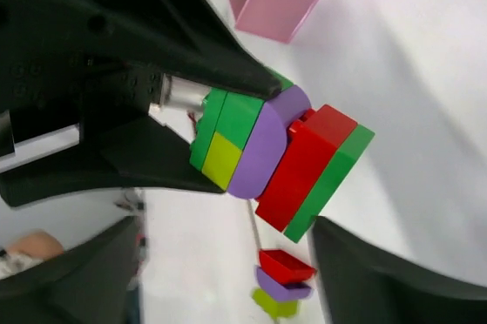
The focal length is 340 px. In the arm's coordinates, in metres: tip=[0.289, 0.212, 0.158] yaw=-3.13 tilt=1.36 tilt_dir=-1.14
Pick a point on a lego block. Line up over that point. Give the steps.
Lego block: pixel (265, 148)
Going straight down, the gripper lands at: (454, 235)
Error right in the image ≈ 0.001 m
Error up in the image ≈ 0.038 m
Image right, in the arm's axes = (cos(yaw), sin(yaw)) = (cos(-3.13), sin(-3.13)) = (-1.000, -0.012)
Image up, in the arm's axes = (-sin(yaw), cos(yaw)) = (0.012, -1.000)
Move = error right · image right + error up · image up = 0.001 · (-1.000, -0.012) + 0.038 · (0.012, -1.000) = (-0.001, -0.038) m
Goal = tip + move = (0.289, 0.212) + (-0.001, -0.038) = (0.288, 0.174) m
Length of the move = √((-0.001)² + (-0.038)²) = 0.038 m
Lined up to begin with (within 0.02 m)? 0.038 ≥ 0.02, so no
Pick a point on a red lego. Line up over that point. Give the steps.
Red lego: pixel (285, 268)
Going straight down, the gripper lands at: (454, 235)
Error right in the image ≈ -0.156 m
Error up in the image ≈ -0.022 m
Image right, in the arm's axes = (cos(yaw), sin(yaw)) = (cos(-3.13), sin(-3.13)) = (-1.000, -0.012)
Image up, in the arm's axes = (-sin(yaw), cos(yaw)) = (0.012, -1.000)
Move = error right · image right + error up · image up = -0.156 · (-1.000, -0.012) + (-0.022) · (0.012, -1.000) = (0.156, 0.024) m
Goal = tip + move = (0.289, 0.212) + (0.156, 0.024) = (0.445, 0.236) m
Length of the move = √(0.156² + 0.024²) = 0.158 m
Lined up to begin with (within 0.02 m)? 0.158 ≥ 0.02, so no
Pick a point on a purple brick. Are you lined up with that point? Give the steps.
Purple brick: pixel (298, 290)
Going straight down, the gripper lands at: (454, 235)
Error right in the image ≈ -0.153 m
Error up in the image ≈ -0.043 m
Image right, in the arm's axes = (cos(yaw), sin(yaw)) = (cos(-3.13), sin(-3.13)) = (-1.000, -0.012)
Image up, in the arm's axes = (-sin(yaw), cos(yaw)) = (0.012, -1.000)
Move = error right · image right + error up · image up = -0.153 · (-1.000, -0.012) + (-0.043) · (0.012, -1.000) = (0.152, 0.045) m
Goal = tip + move = (0.289, 0.212) + (0.152, 0.045) = (0.441, 0.257) m
Length of the move = √(0.152² + 0.045²) = 0.159 m
Lined up (within 0.02 m)? 0.159 ≥ 0.02, so no
